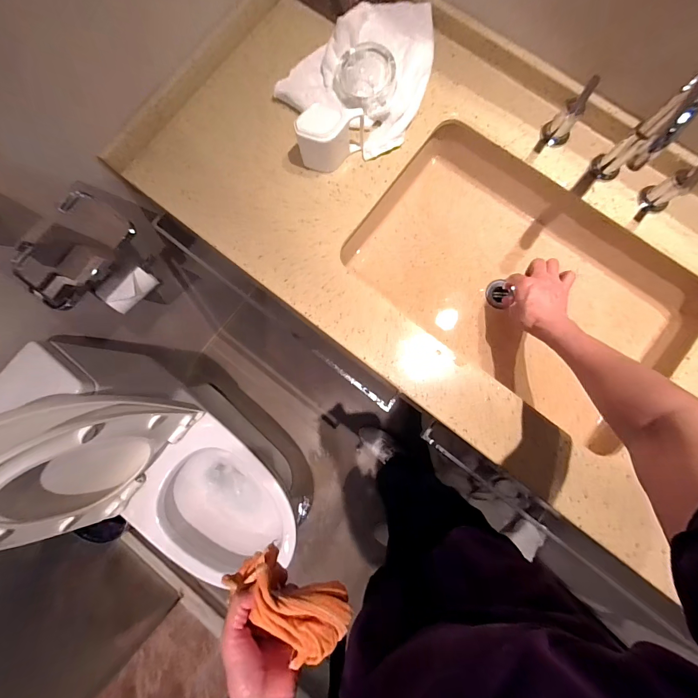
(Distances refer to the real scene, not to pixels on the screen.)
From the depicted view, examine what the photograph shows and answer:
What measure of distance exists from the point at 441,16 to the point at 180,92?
49.7 cm

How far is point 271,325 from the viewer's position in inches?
53.20

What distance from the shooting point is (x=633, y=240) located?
2.001ft

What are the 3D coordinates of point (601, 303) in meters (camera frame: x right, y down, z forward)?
(0.510, -0.093, 0.686)

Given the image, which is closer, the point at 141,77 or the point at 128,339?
the point at 141,77

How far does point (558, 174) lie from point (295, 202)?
47.2 centimetres

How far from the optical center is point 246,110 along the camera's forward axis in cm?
63.8

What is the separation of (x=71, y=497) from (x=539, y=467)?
38.03 inches

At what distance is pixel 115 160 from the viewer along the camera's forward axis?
0.601 m

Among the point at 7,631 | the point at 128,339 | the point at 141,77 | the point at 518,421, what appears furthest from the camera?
the point at 7,631

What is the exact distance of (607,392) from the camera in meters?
0.387

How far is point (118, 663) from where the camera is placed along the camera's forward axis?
1.006 meters

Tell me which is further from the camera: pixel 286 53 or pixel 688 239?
pixel 286 53

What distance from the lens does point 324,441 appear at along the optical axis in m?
1.347

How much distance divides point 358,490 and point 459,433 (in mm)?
885

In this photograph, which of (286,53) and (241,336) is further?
(241,336)

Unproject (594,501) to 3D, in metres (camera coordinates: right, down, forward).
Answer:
(0.386, 0.240, 0.534)

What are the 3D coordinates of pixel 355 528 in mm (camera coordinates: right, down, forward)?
(26, 686, 1298)

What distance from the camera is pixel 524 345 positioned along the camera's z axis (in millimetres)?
675

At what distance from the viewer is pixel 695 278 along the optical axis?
579 mm

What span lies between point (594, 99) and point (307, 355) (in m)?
1.069

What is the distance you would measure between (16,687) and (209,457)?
1.083 metres

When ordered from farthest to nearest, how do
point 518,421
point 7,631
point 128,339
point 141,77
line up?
point 7,631 > point 128,339 > point 141,77 > point 518,421
